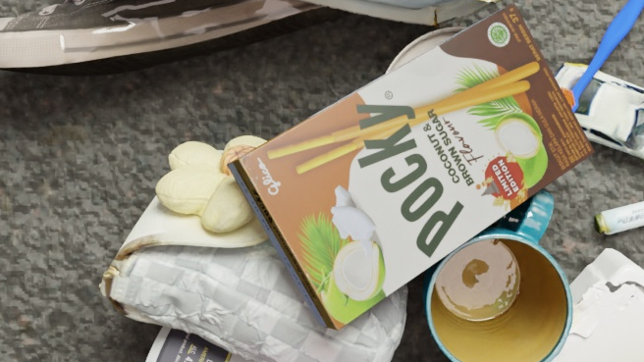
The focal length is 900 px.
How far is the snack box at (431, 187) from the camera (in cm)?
50.5
